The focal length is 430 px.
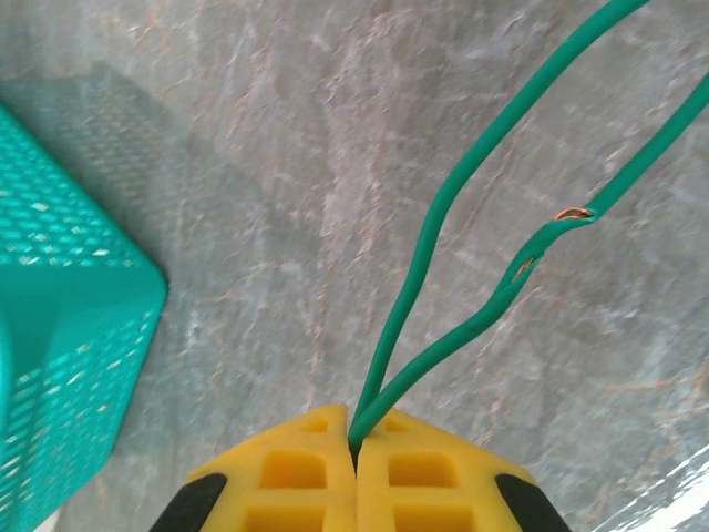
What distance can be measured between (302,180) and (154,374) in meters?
0.181

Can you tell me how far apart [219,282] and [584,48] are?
201 millimetres

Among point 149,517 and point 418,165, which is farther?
point 149,517

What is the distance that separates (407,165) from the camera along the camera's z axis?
7.00 inches

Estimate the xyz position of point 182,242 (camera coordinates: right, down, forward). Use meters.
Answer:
(-0.105, -0.012, 0.256)

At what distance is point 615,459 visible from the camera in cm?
15.4

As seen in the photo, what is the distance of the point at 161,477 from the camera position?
30.6 cm

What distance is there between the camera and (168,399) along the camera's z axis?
0.940 ft

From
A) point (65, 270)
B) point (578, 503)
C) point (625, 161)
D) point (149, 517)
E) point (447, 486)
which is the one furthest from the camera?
point (149, 517)

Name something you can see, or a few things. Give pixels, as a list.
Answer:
- doubled green cable (458, 173)

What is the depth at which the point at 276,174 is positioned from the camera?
0.698 feet

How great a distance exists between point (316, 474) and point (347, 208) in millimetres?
137

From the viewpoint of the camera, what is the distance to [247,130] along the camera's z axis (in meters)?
0.218

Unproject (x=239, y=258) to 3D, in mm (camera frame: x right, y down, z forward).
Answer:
(-64, -2, 234)

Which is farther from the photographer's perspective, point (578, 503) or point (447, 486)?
point (578, 503)

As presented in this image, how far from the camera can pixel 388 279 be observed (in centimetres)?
19.0

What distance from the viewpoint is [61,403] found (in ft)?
0.716

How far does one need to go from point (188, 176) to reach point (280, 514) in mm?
221
